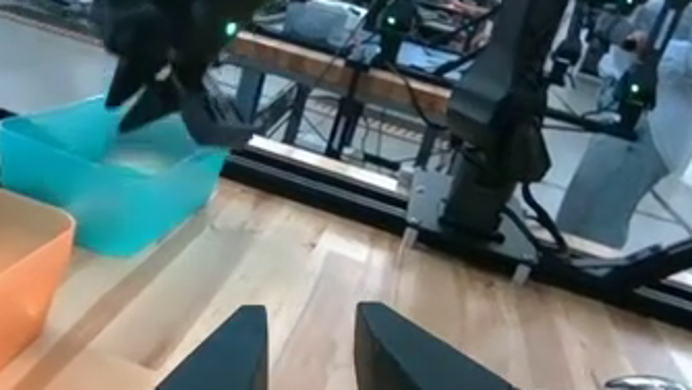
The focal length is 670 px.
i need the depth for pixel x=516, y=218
687 millimetres

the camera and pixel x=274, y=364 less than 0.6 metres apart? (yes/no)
yes

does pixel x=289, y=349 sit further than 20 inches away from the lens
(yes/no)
no

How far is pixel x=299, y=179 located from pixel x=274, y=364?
304 millimetres

